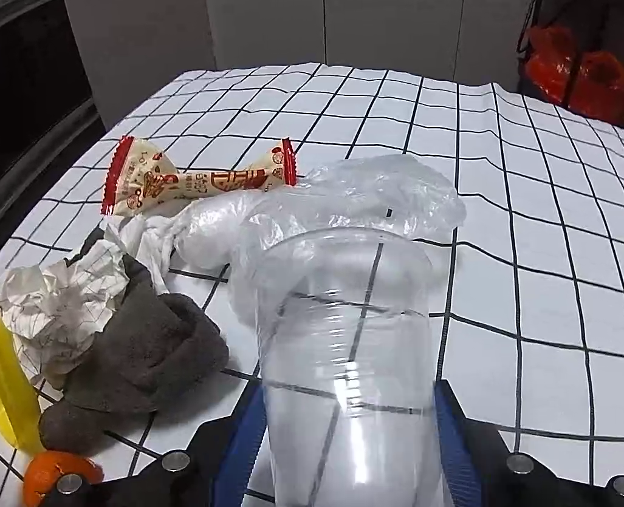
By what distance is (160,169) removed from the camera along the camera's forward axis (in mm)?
193

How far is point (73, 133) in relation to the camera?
0.609 meters

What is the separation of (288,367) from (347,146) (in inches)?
8.06

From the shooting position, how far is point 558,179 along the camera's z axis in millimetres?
239

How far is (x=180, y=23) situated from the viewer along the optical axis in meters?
0.834

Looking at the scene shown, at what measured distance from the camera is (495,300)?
0.168m

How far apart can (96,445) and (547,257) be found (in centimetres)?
25.8

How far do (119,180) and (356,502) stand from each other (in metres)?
0.193

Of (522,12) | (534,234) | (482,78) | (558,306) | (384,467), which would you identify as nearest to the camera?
(384,467)

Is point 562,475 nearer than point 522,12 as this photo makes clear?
Yes

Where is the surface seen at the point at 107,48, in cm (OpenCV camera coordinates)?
(-44.6, -45.5, 62.6)

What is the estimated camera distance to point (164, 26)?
778 millimetres

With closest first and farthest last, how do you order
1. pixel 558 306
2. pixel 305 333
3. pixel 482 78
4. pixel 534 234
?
pixel 305 333 → pixel 558 306 → pixel 534 234 → pixel 482 78

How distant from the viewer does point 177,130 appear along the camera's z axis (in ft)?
1.057

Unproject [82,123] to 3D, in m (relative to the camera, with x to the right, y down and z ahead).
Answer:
(-0.473, -0.281, 0.628)

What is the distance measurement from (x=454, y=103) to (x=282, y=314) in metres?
0.303

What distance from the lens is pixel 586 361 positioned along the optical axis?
0.458 feet

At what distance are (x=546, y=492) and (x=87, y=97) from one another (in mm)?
856

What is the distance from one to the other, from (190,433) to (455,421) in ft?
0.354

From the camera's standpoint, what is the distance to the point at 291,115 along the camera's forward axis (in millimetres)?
316

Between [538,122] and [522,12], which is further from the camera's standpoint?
[522,12]

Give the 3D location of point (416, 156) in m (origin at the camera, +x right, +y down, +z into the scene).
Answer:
(0.074, -0.072, 0.257)

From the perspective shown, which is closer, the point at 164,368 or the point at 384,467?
the point at 384,467
